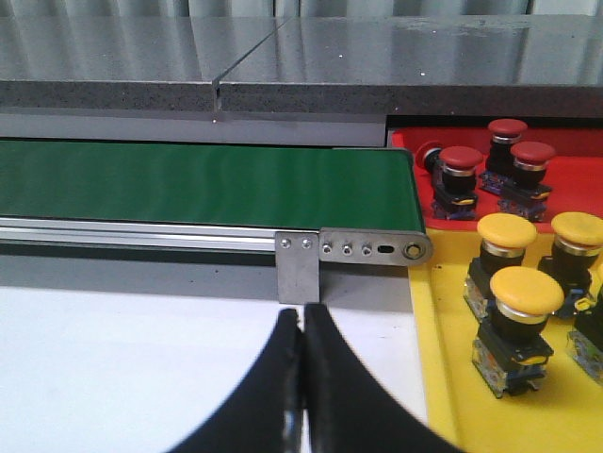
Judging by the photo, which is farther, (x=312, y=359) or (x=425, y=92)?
(x=425, y=92)

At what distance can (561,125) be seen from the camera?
582mm

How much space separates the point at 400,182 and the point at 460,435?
7.94 inches

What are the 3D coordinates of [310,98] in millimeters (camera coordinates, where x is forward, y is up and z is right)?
(595, 150, 15)

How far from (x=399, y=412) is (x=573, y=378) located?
296 mm

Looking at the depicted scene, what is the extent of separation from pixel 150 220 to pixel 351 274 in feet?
0.568

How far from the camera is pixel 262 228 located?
0.343 metres

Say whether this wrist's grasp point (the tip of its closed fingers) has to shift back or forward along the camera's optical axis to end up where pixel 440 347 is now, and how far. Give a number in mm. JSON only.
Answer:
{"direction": "forward", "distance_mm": 187}

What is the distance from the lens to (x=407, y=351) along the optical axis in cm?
32.8

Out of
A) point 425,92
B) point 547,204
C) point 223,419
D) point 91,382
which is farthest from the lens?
point 425,92

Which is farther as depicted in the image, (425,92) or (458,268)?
(425,92)

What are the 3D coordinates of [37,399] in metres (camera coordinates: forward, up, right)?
(0.303, -0.119, -0.169)

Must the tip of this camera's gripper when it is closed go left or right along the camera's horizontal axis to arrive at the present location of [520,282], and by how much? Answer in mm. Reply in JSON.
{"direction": "right", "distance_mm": 126}

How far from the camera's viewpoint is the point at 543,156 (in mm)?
423

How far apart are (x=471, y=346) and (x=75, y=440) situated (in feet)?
0.860

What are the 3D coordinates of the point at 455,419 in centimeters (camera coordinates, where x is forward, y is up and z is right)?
(25.9, -11.3, 8.7)

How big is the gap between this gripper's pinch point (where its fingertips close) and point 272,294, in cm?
27.0

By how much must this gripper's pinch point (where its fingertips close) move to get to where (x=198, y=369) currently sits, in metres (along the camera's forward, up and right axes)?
(0.203, -0.073, -0.072)

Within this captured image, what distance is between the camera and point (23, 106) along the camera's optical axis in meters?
0.655

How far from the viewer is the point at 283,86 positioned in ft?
1.941

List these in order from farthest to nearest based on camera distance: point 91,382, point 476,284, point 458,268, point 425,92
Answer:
point 425,92
point 458,268
point 476,284
point 91,382

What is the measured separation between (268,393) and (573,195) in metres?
0.530

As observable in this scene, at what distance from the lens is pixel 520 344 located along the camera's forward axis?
10.88 inches

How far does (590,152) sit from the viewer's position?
1.914 ft

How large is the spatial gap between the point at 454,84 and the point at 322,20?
54.4 cm

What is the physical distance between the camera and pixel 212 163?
17.41 inches
